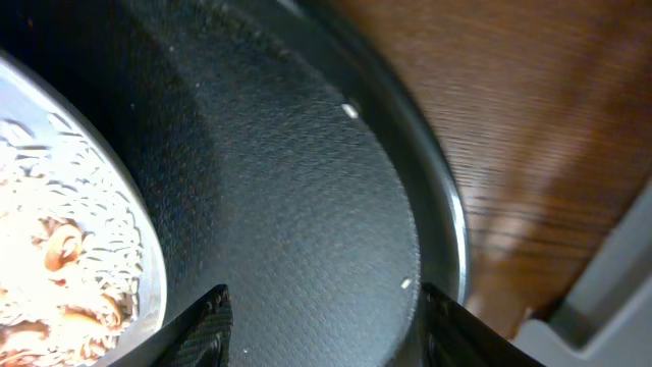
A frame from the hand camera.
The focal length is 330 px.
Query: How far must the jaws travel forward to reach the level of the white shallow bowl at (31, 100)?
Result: Looks like 2.5cm.
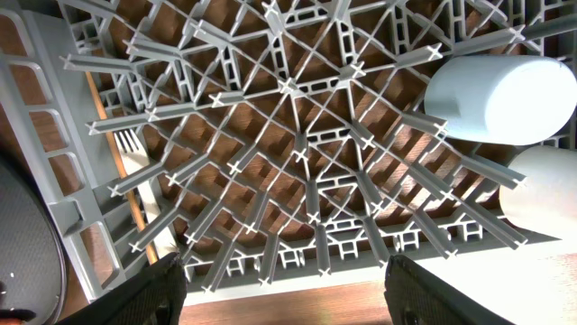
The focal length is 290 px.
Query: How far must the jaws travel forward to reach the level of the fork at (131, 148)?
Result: Looks like 21.3cm.
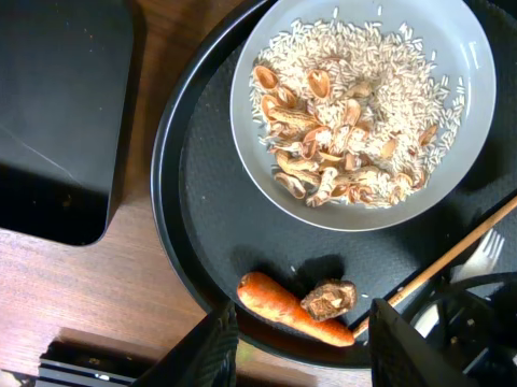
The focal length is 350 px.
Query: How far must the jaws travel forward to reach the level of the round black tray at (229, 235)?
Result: Looks like 18.7cm.
